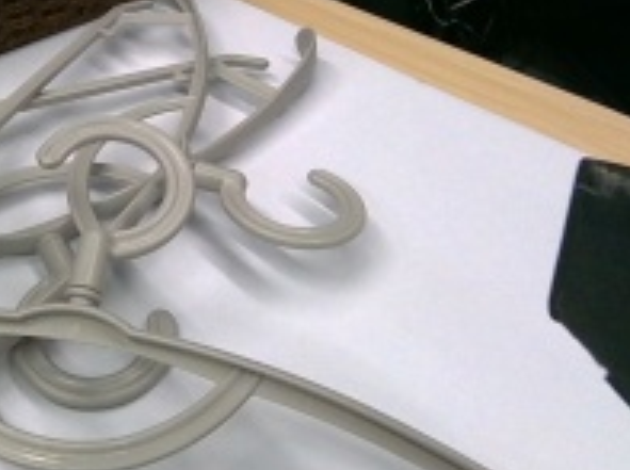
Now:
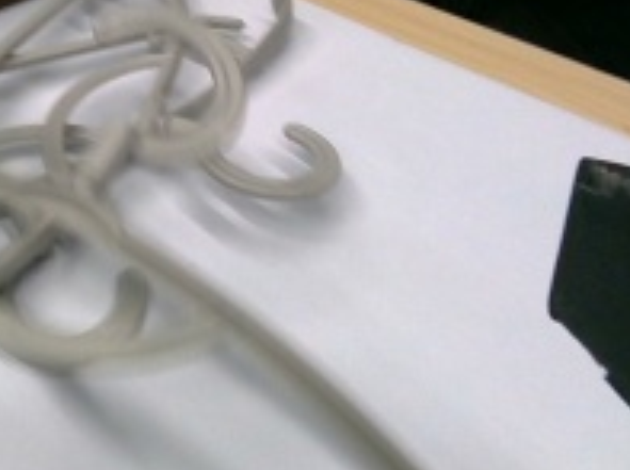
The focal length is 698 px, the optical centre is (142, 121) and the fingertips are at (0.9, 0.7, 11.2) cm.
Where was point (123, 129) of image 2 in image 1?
[147, 171]
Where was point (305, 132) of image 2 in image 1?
[331, 179]
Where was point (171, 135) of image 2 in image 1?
[194, 180]
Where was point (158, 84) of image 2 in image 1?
[181, 127]
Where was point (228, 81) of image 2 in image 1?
[252, 122]
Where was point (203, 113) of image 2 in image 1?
[226, 156]
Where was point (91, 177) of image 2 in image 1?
[117, 220]
